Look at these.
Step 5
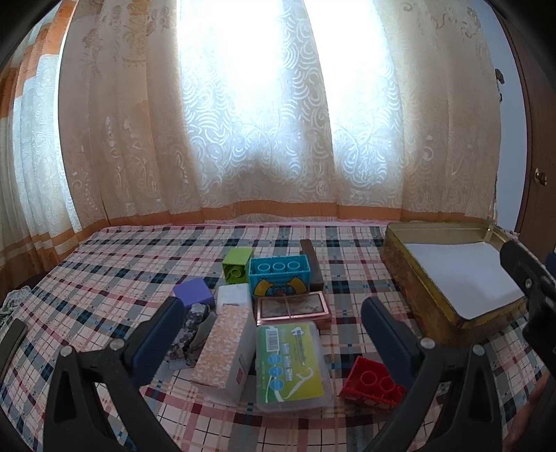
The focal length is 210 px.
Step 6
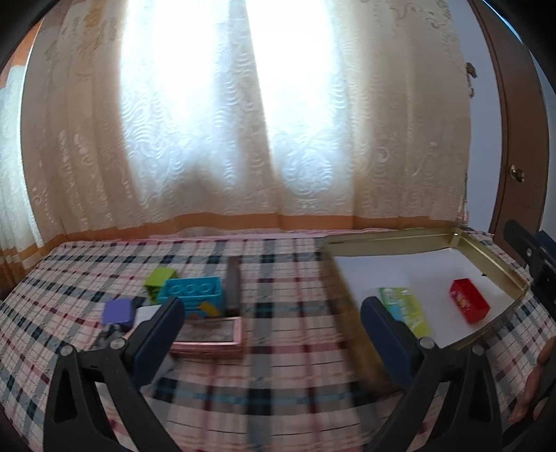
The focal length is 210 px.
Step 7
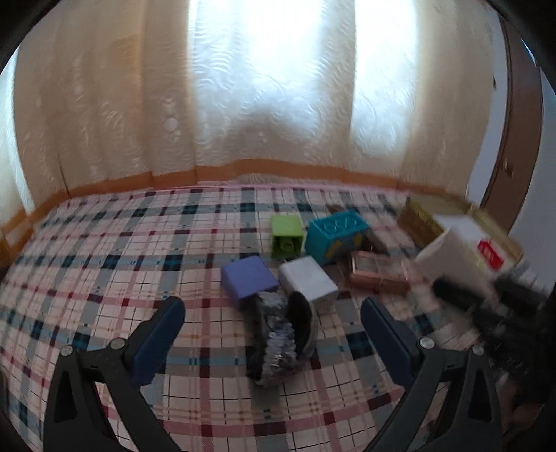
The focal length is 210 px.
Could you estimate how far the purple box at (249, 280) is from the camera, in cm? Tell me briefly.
About 17.5 cm from the camera.
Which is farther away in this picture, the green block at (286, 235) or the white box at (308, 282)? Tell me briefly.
The green block is the more distant one.
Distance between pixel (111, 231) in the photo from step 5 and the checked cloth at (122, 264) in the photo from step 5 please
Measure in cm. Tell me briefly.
That's roughly 21.7 cm.
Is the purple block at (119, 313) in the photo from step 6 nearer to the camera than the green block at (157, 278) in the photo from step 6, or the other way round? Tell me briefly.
the purple block
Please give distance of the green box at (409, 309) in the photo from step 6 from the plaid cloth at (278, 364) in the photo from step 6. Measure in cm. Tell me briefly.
Roughly 13.3 cm.
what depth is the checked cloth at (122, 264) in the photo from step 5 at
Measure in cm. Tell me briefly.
Around 30.8 cm.
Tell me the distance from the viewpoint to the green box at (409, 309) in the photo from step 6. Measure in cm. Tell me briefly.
Somewhere near 16.4 cm.
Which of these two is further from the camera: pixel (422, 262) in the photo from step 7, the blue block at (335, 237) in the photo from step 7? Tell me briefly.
the blue block at (335, 237) in the photo from step 7
